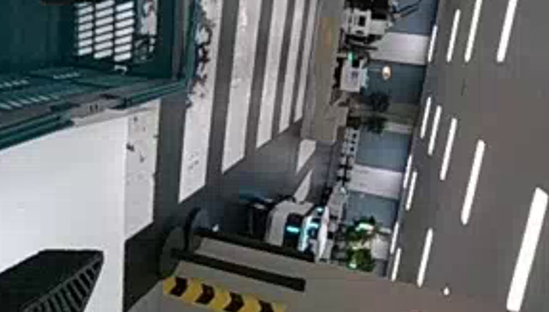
1. Is it the case that the point at [274, 165] is closer to the camera than the point at [266, 247]?
nope
2. Say whether the point at [454, 58] is located less than 400 centimetres from the camera that shot this.
nope
3. For this image, determine the depth of the point at [366, 251]. Answer in centimetres. Roughly is fine. Write numbers in words.
one thousand thirty-six centimetres
4. Would you say the point at [440, 136] is behind the point at [417, 303], depth-wise, from the camera's view?
yep
5. Can you tell how far the point at [65, 136] is from the camera? Answer in centimetres. Roughly is fine. Write numbers in words.
fifty-one centimetres
6. In the actual world, the point at [266, 247] is how far from the point at [440, 136]? Answer in centimetres. Roughly is fine. Write numbers in words.
seven hundred sixty-three centimetres
